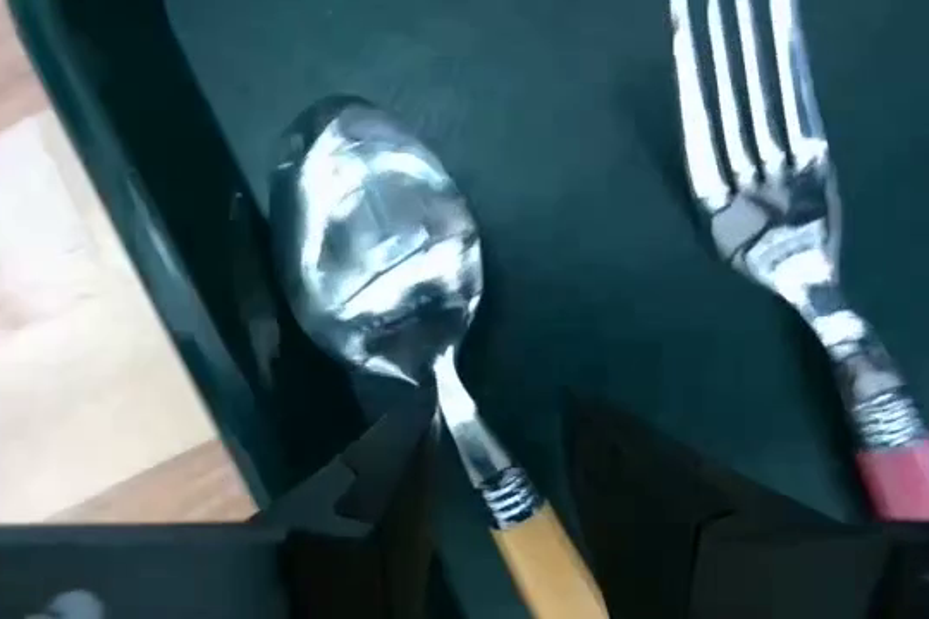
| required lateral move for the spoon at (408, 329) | left |
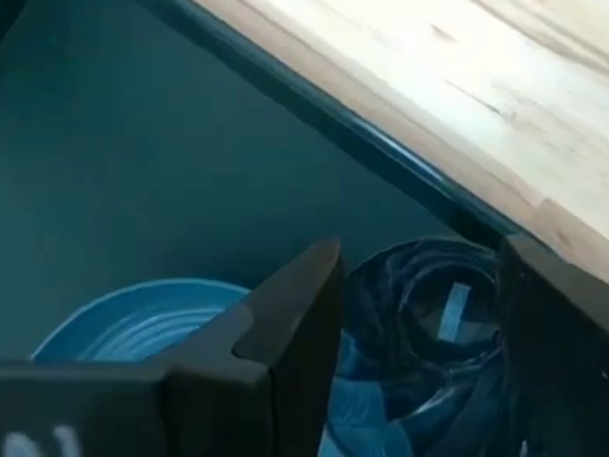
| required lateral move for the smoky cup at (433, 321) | right |
